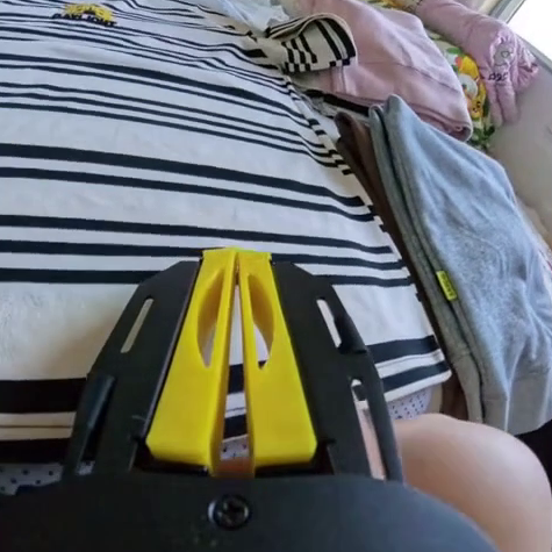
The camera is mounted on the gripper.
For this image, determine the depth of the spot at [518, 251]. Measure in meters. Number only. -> 0.420
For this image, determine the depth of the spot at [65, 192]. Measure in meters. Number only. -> 0.177
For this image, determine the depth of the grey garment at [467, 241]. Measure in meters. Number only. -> 0.380
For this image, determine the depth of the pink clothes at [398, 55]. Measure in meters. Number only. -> 0.542
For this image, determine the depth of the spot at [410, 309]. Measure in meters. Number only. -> 0.308
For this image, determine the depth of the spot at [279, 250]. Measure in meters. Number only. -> 0.252
